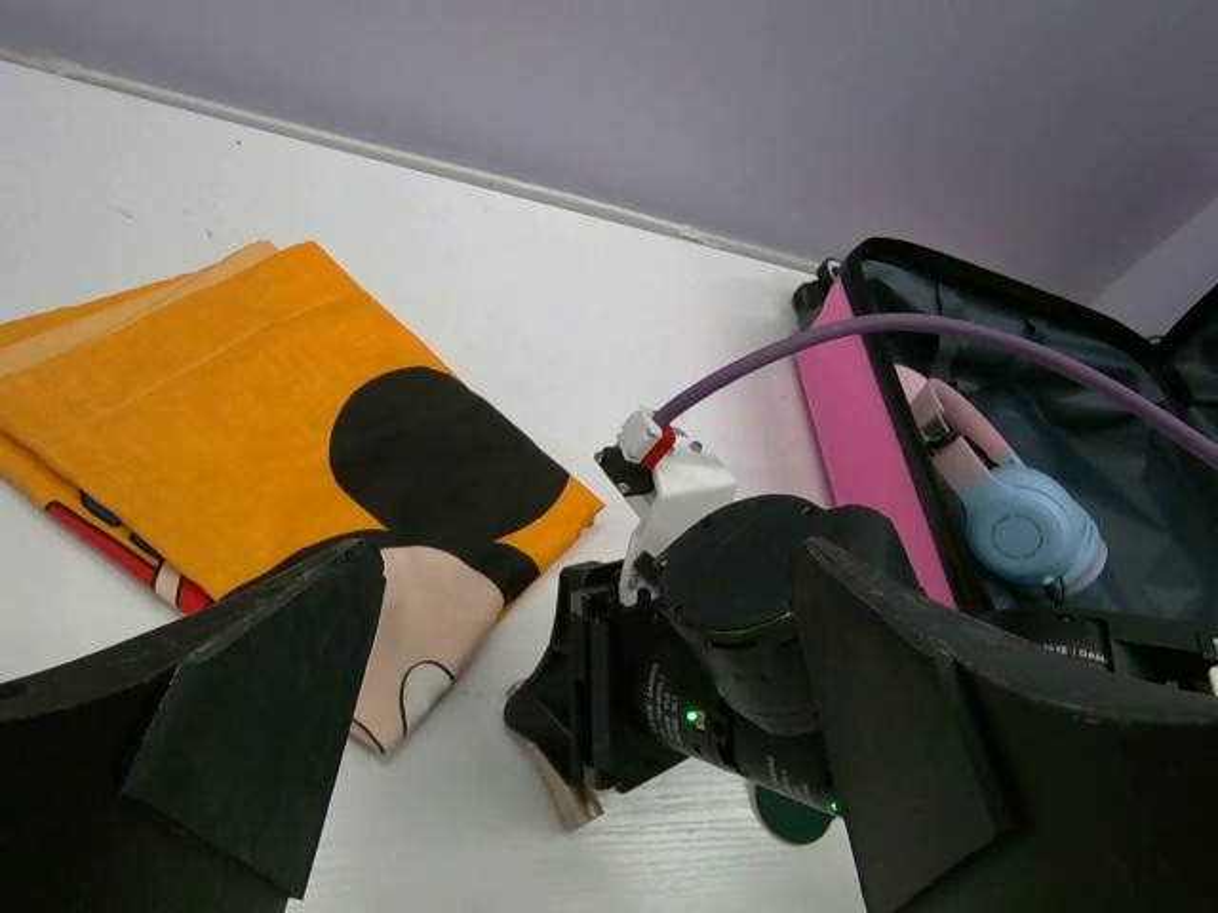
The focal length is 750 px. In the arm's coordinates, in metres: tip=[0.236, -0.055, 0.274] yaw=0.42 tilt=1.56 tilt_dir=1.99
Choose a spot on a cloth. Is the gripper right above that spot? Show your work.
Cloth: pixel (217, 423)
Where the gripper would land: (388, 835)
Offset right in the picture: about -0.134 m
Offset up in the picture: about 0.199 m
Picture right, in the arm's axes = (cos(yaw), sin(yaw)) = (cos(0.42), sin(0.42)) = (0.913, 0.408)
Picture up, in the arm's axes = (-sin(yaw), cos(yaw)) = (-0.408, 0.913)
Move = offset right * picture right + offset up * picture up = -0.134 * (0.913, 0.408) + 0.199 * (-0.408, 0.913) = (-0.204, 0.127) m
New position = tip + move = (0.236, -0.055) + (-0.204, 0.127) = (0.032, 0.072) m
Length of the move = sqrt((-0.204)^2 + 0.127^2) = 0.240 m
Lined up (within 0.02 m)? 0.240 >= 0.02, so no
